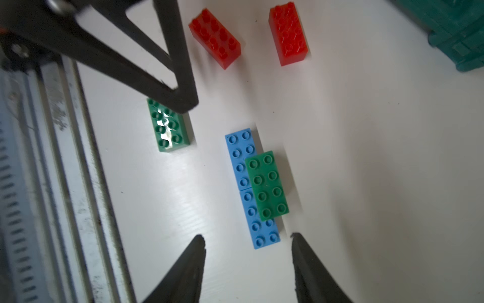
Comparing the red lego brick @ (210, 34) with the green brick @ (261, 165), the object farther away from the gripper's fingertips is the red lego brick.
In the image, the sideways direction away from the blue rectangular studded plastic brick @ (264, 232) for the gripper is left.
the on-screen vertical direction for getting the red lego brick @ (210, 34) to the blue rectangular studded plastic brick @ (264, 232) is down
